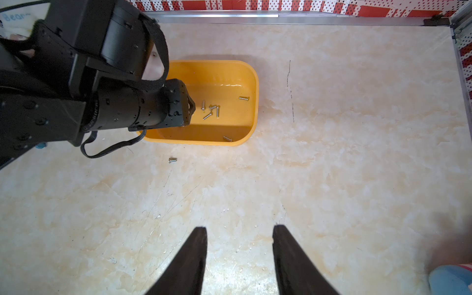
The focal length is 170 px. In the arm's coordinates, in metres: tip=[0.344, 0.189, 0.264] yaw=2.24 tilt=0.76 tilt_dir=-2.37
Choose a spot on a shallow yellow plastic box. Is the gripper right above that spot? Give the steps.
Shallow yellow plastic box: pixel (217, 81)
Going straight down, the gripper lands at: (248, 210)
Gap right in the picture ~ -0.071 m
Gap up in the picture ~ 0.265 m
Picture right, in the arm's axes = (cos(yaw), sin(yaw)) = (cos(2.24), sin(2.24)) = (-0.620, 0.784)
Picture up, in the arm's axes = (-sin(yaw), cos(yaw)) = (-0.784, -0.620)
Move = gap right * picture right + gap up * picture up = -0.071 * (-0.620, 0.784) + 0.265 * (-0.784, -0.620) = (-0.164, -0.220) m
New position = tip + move = (0.344, 0.189) + (-0.164, -0.220) = (0.180, -0.031) m
Length of the move = sqrt((-0.164)**2 + (-0.220)**2) = 0.274 m
Lined up (within 0.02 m)? 0.274 >= 0.02, so no
